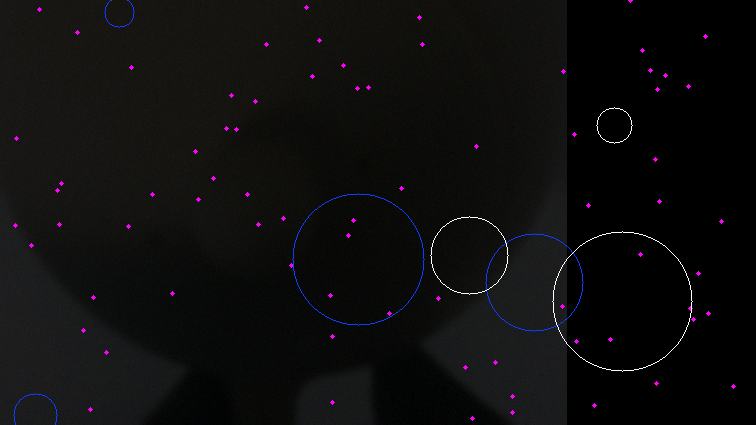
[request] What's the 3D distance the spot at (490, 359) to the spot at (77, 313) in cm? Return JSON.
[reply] {"estimate_cm": 13.5}
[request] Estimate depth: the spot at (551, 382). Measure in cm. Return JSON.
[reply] {"estimate_cm": 18.0}
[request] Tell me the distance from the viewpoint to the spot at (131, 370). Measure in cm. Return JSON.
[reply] {"estimate_cm": 18.9}
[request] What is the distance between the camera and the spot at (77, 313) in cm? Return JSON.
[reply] {"estimate_cm": 17.7}
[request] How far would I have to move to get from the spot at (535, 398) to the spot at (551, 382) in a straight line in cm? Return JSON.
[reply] {"estimate_cm": 0.9}
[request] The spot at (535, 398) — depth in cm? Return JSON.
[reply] {"estimate_cm": 18.4}
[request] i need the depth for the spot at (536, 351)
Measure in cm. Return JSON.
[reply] {"estimate_cm": 17.4}
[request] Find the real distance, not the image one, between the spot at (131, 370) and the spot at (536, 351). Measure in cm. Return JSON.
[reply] {"estimate_cm": 13.5}
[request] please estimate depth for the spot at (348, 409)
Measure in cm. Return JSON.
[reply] {"estimate_cm": 19.2}
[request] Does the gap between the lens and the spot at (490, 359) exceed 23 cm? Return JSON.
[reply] {"estimate": false}
